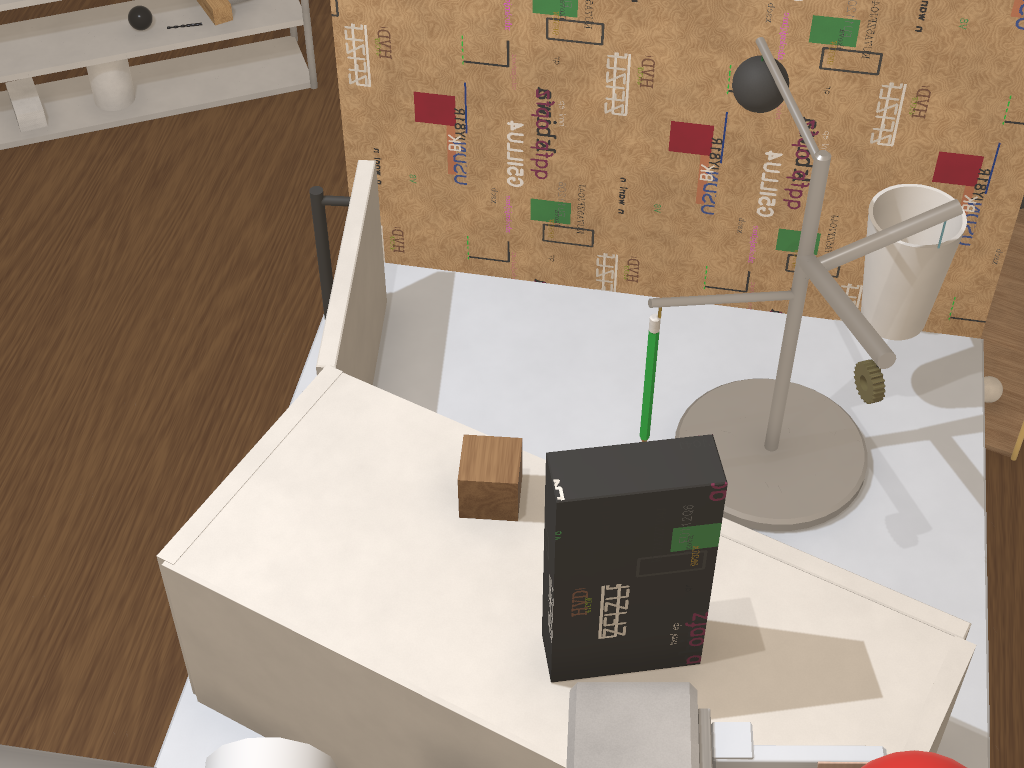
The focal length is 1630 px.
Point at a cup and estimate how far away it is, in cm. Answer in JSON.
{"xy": [904, 266], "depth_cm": 118.2}
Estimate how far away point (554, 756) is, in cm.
92.8
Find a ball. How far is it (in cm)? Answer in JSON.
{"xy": [757, 85], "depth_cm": 112.6}
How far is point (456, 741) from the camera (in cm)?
97.2
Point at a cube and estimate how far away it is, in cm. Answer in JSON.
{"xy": [490, 477], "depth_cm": 101.9}
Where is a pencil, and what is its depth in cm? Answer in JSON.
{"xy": [649, 376], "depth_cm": 117.1}
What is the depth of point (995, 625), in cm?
219.6
